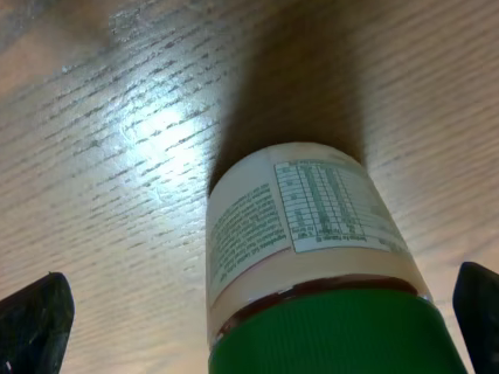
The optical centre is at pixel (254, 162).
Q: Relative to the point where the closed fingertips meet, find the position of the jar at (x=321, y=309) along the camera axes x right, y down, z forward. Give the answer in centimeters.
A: [1.6, -0.1, -0.8]
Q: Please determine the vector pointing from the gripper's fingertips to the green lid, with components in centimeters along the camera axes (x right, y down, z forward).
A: [2.2, 0.2, -1.3]
